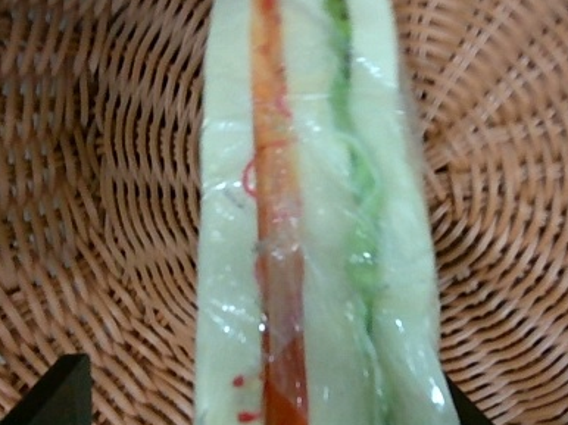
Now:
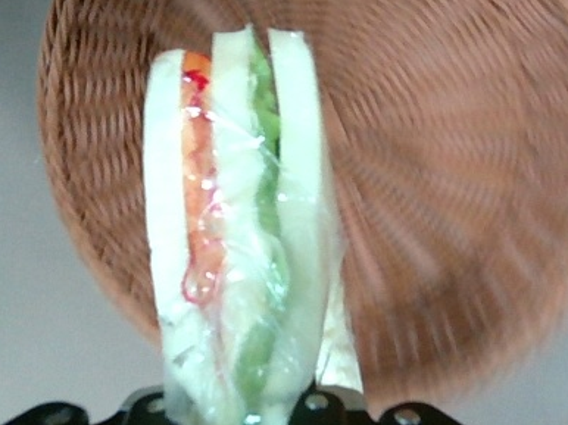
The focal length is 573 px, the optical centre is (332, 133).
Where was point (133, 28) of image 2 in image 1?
[61, 70]
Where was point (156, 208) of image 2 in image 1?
moved
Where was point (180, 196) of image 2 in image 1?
moved
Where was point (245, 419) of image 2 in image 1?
moved
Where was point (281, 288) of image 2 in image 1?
moved
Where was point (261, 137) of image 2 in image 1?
moved
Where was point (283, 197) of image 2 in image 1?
moved
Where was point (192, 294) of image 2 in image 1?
moved
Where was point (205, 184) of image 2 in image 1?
moved
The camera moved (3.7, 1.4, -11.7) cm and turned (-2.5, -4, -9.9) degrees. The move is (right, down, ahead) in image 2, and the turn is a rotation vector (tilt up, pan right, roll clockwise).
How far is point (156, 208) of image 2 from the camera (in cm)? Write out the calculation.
Same point in image 1: it moved, so can't triangulate
Estimated depth ≈ 12.8 cm
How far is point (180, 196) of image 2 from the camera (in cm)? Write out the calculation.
Same point in image 1: it moved, so can't triangulate
Estimated depth ≈ 12.7 cm
